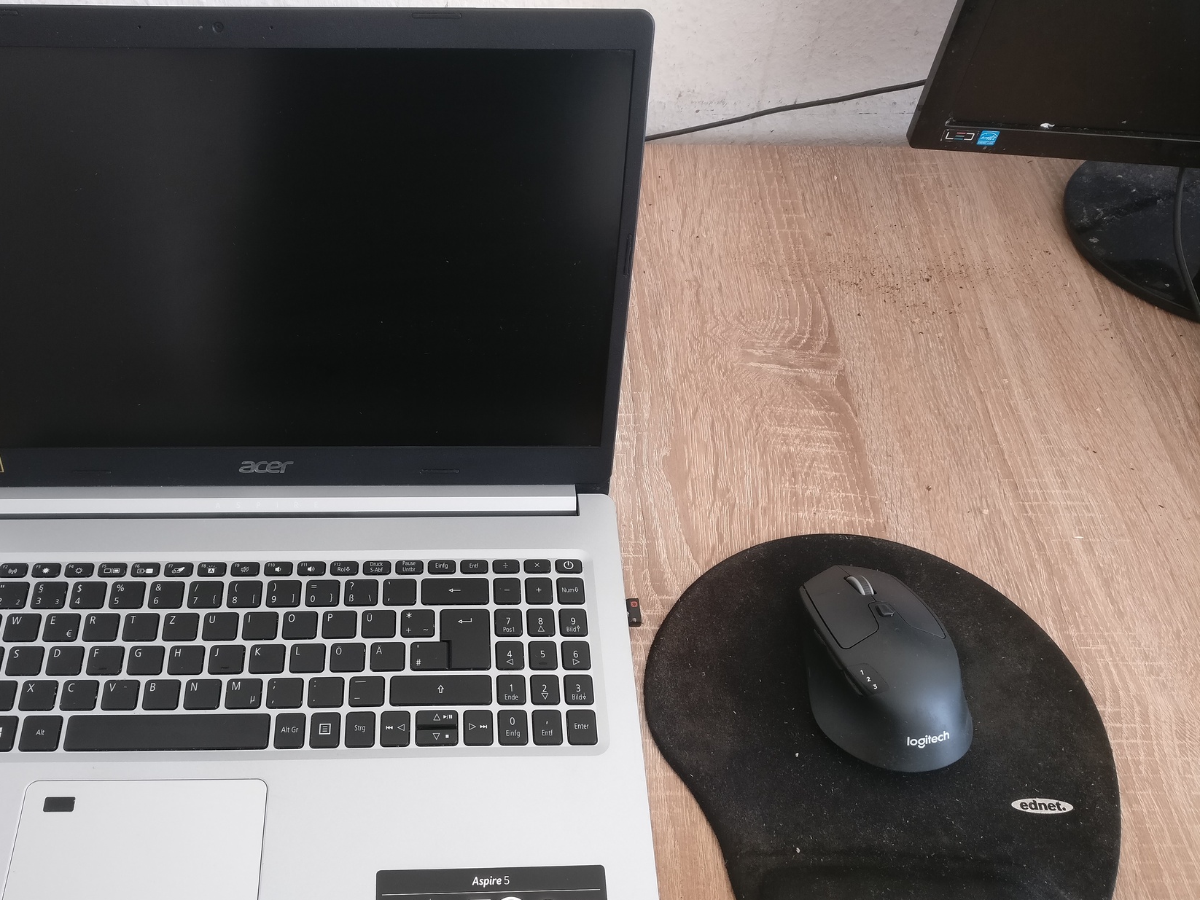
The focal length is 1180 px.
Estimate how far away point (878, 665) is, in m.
0.535
